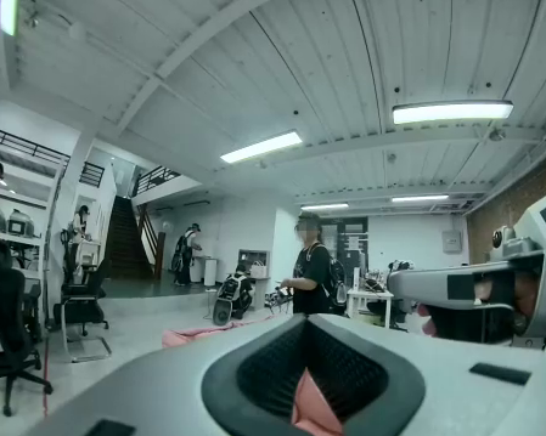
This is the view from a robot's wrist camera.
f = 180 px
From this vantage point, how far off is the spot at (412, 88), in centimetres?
132.5 cm
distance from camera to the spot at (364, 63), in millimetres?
1266 mm
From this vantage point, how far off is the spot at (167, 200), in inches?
221.7 in
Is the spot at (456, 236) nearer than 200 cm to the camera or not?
Nope
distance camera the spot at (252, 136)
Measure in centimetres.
265.1 cm
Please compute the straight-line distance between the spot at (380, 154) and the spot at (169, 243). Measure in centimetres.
614.4 cm
